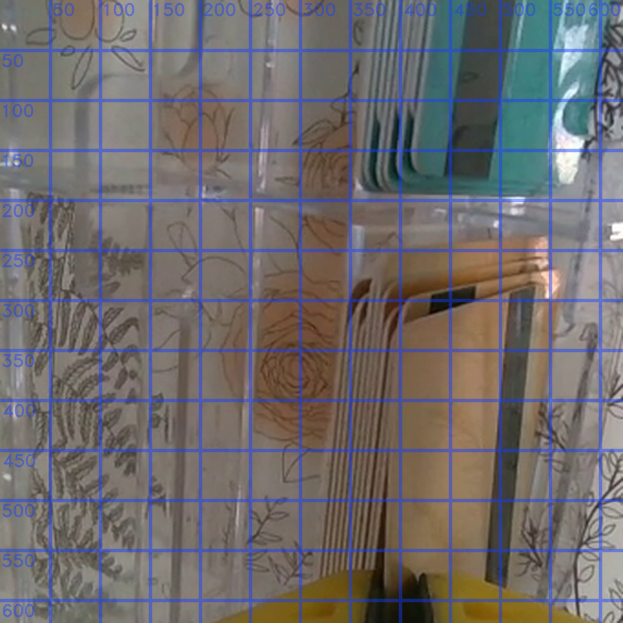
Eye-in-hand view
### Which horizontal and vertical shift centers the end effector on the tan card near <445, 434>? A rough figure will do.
right by 6 mm, then up by 17 mm

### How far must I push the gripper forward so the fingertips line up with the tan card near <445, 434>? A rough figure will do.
16 mm

